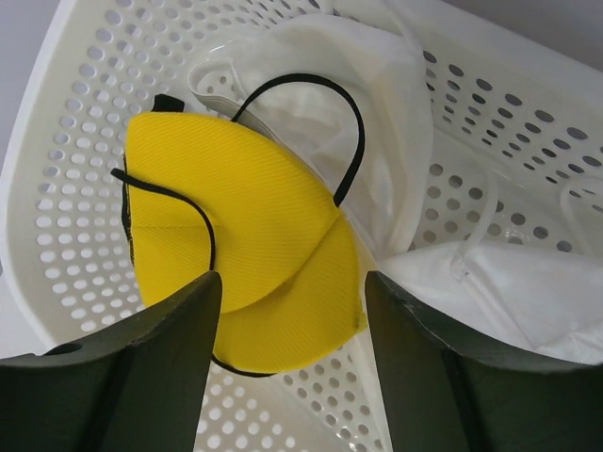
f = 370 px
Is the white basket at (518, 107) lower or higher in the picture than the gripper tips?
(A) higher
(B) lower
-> A
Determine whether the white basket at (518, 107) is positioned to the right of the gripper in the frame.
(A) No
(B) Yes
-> B
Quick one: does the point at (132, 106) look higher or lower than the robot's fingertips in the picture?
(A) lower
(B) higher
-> B
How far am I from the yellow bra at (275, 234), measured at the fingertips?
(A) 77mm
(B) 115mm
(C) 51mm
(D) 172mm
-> C
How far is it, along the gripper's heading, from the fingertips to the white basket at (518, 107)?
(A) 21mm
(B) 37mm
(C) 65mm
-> B
